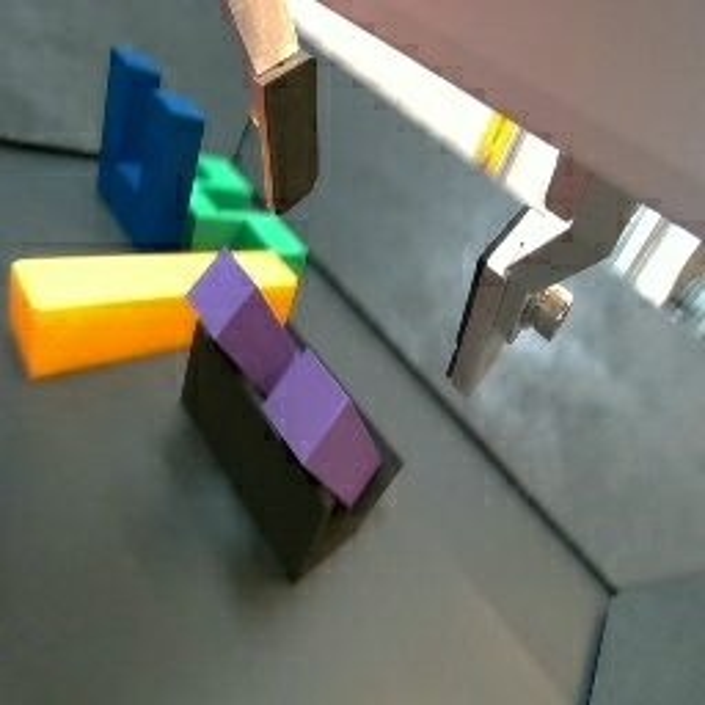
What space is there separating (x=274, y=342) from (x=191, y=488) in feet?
0.255

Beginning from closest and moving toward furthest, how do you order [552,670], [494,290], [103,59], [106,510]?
[494,290] → [106,510] → [552,670] → [103,59]

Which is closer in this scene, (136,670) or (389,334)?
(136,670)

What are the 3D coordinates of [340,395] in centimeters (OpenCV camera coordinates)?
(-0.2, 1.3, 19.2)

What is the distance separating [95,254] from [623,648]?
0.443m

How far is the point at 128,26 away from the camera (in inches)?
18.26

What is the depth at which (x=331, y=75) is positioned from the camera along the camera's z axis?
1.950ft

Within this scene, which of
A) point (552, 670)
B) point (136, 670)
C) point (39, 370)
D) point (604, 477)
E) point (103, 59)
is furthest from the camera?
point (103, 59)

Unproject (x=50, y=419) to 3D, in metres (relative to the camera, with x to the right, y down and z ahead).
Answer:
(-0.159, 0.026, 0.232)

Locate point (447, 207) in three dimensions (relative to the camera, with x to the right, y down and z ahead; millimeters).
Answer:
(118, -127, 494)

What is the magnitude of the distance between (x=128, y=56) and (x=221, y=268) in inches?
9.14

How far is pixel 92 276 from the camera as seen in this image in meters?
0.262

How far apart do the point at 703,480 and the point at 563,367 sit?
12.8 cm

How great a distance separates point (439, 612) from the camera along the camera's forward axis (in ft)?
0.861

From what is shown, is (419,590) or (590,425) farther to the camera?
(590,425)

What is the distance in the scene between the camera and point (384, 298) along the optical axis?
47.1cm

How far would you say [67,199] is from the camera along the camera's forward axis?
377mm

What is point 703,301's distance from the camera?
152.2cm

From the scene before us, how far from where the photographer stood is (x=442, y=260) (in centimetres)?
47.3

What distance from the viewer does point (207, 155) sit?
1.782ft

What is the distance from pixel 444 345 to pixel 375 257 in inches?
4.43

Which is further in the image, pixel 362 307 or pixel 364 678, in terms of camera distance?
pixel 362 307

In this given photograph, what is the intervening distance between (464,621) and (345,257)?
319 millimetres
